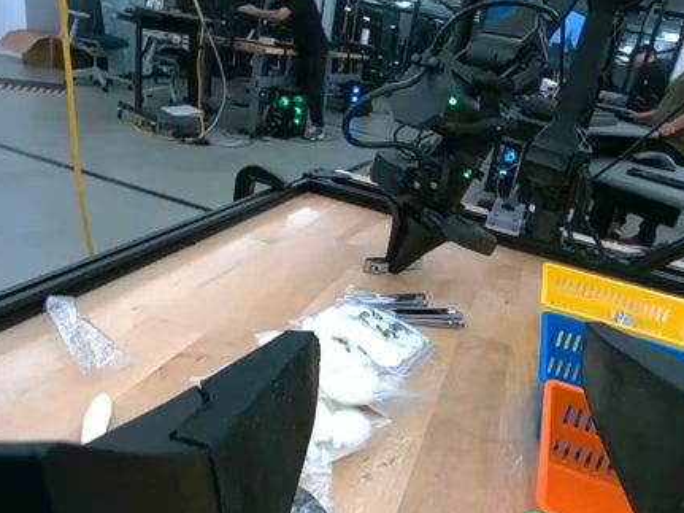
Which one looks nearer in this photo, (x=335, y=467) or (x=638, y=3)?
(x=335, y=467)

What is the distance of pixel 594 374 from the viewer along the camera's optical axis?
0.308 ft

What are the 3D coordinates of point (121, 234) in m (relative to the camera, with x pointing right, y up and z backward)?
(-0.879, 0.090, -2.176)

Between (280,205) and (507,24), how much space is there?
40.8cm

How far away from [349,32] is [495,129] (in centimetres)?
399.6

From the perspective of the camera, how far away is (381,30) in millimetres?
4053

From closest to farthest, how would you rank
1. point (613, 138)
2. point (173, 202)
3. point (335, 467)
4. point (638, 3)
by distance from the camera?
1. point (335, 467)
2. point (638, 3)
3. point (613, 138)
4. point (173, 202)

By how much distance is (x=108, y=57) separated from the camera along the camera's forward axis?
13.896 feet

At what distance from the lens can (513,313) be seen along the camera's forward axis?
1.811 ft

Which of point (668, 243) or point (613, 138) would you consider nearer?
point (668, 243)

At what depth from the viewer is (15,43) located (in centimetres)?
447.6

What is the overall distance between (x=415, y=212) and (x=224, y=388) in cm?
48.2

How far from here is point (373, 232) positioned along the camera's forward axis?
729 millimetres

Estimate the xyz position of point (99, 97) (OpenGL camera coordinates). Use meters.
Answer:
(-1.954, 1.291, -4.385)

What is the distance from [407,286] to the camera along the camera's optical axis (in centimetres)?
58.0

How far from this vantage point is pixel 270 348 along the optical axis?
0.092m

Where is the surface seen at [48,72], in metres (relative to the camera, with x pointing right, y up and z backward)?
(-2.410, 1.526, -4.504)

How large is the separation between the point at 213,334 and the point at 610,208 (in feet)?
3.034

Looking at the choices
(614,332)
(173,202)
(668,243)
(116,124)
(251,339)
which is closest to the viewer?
(614,332)

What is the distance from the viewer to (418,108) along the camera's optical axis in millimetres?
468

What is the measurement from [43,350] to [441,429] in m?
0.290

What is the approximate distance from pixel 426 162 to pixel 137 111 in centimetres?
358.3

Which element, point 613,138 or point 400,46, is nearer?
point 613,138
